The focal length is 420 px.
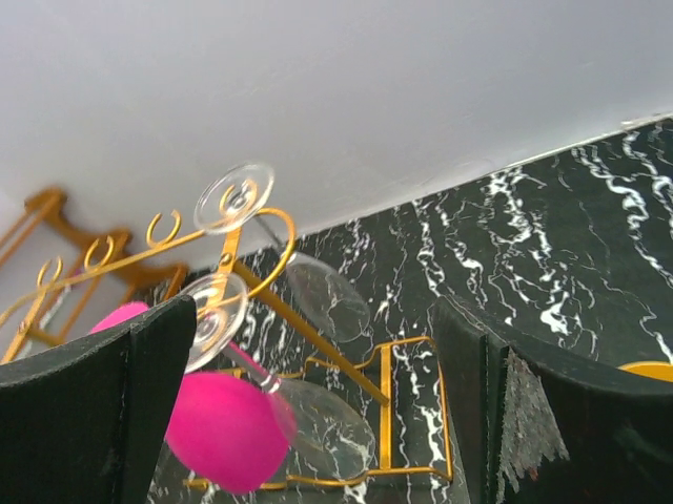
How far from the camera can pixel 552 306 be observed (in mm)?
499

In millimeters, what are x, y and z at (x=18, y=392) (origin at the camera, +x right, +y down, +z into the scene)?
(-49, 21, 63)

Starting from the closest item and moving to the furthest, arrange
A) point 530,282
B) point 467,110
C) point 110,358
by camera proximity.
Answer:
point 110,358 → point 530,282 → point 467,110

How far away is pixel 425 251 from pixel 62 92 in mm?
635

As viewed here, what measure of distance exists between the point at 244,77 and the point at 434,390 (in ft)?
1.711

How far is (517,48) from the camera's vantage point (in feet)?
1.860

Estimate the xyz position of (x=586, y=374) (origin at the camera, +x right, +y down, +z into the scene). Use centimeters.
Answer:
(4.5, 2.2, 7.4)

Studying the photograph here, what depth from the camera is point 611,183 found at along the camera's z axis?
0.568 metres

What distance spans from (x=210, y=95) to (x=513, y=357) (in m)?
0.668

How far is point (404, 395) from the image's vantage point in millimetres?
516

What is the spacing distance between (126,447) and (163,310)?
38 millimetres

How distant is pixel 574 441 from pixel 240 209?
10.60 inches

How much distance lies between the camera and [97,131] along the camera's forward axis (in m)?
0.709

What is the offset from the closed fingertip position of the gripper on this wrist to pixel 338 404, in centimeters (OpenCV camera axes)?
(0.9, 10.6, 19.1)

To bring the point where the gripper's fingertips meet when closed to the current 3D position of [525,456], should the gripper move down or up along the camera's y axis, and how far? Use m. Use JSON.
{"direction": "down", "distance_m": 0.024}

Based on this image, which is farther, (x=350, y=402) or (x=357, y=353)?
(x=357, y=353)

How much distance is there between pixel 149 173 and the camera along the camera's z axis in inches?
30.30

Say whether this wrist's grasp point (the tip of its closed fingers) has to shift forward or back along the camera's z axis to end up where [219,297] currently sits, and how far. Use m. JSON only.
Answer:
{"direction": "forward", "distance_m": 0.106}

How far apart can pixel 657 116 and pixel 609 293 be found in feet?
1.058

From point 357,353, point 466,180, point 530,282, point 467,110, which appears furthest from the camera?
point 466,180

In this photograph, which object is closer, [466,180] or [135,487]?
[135,487]

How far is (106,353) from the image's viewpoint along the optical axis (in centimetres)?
8.9

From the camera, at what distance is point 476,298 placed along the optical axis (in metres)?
0.556

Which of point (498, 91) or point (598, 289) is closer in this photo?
point (598, 289)

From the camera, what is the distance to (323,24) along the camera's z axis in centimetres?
56.3

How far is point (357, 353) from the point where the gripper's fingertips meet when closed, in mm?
456

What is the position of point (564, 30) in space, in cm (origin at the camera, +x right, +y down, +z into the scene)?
(30.3, -30.1, 54.6)
